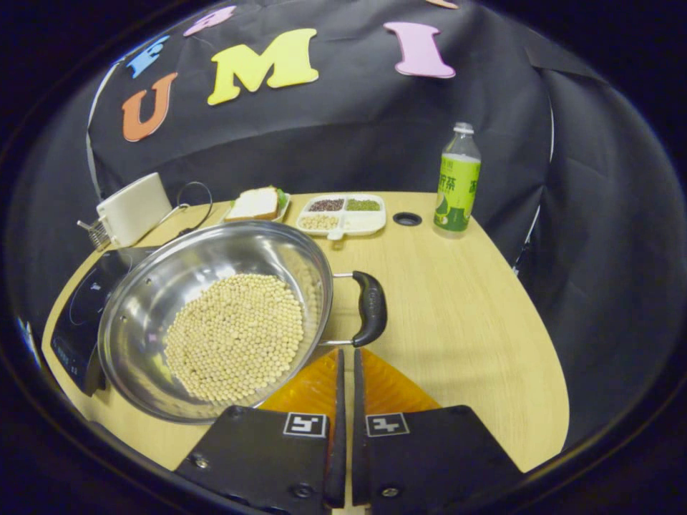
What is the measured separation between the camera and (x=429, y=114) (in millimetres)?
499

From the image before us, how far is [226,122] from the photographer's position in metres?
0.533

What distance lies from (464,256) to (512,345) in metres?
0.174

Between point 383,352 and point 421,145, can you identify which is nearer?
point 383,352

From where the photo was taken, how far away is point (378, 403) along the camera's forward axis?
0.270ft

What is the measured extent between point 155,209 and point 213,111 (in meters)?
0.391

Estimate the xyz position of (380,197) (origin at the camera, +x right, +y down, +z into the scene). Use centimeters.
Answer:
(8.5, -15.9, 51.4)

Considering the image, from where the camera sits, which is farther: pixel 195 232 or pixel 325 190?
pixel 325 190

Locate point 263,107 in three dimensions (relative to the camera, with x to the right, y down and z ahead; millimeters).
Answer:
(-237, -504, 514)

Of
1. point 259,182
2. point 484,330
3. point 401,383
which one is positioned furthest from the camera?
point 259,182

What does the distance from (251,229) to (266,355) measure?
0.180 m

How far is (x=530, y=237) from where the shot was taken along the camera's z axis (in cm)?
66.5

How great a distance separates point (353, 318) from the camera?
248 millimetres

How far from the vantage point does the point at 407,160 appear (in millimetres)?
605

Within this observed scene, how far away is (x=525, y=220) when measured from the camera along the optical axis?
2.092 ft

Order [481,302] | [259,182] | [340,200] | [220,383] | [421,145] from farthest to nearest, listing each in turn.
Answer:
[259,182] → [421,145] → [340,200] → [481,302] → [220,383]

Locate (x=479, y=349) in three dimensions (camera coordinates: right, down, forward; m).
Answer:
(0.141, 0.108, 0.192)

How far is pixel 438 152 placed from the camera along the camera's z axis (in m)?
0.576

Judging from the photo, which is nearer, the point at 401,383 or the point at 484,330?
the point at 401,383

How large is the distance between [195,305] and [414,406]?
28.7cm

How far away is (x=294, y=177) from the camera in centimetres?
66.0

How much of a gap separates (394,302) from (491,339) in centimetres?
12.5

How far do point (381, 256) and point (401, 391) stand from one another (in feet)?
0.852
